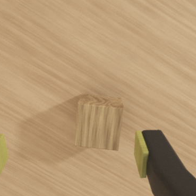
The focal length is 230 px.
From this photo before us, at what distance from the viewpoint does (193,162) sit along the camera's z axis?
0.189m

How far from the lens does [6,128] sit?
0.614 feet

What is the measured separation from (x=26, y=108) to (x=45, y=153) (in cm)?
4.1

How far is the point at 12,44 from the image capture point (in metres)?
0.171

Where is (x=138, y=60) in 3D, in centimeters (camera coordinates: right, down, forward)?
(3.0, -2.8, 17.1)

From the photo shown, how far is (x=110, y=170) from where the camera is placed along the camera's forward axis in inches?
7.60

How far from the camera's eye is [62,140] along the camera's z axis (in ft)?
0.617

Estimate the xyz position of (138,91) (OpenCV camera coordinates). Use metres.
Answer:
(0.031, -0.005, 0.177)

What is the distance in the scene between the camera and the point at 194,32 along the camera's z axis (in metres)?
0.166

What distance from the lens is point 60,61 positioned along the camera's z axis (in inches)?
6.82

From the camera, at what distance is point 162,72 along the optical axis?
0.568 ft

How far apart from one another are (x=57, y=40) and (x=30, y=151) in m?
0.093

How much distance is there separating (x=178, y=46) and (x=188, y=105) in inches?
1.78

